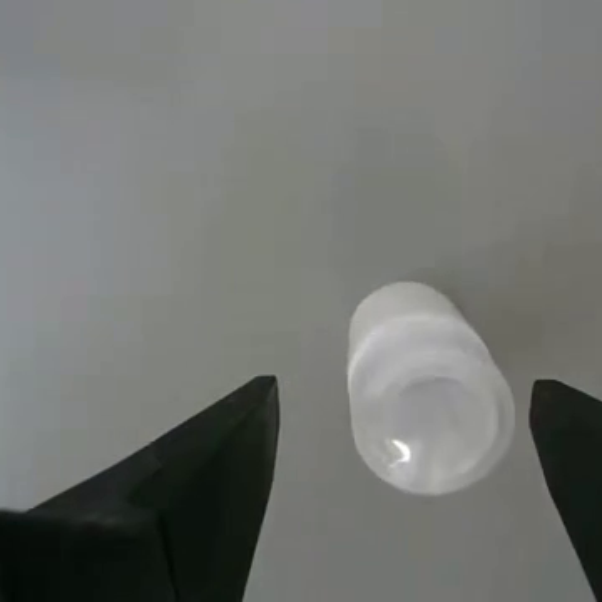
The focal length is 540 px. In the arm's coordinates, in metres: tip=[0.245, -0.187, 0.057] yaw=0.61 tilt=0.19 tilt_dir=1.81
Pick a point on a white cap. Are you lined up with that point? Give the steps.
White cap: at (430, 393)
Where the gripper would land: (409, 400)
Offset right in the image: about 0.004 m
Offset up in the image: about 0.002 m
Image right, in the arm's axes = (cos(yaw), sin(yaw)) = (cos(0.61), sin(0.61)) = (0.820, 0.573)
Image up, in the arm's axes = (-sin(yaw), cos(yaw)) = (-0.573, 0.820)
Move = offset right * image right + offset up * image up = 0.004 * (0.820, 0.573) + 0.002 * (-0.573, 0.820) = (0.002, 0.004) m
Target = tip + move = (0.245, -0.187) + (0.002, 0.004) = (0.247, -0.183) m
Distance to move = sqrt(0.002^2 + 0.004^2) = 0.004 m
Lined up (within 0.02 m)? 0.004 < 0.02, so yes
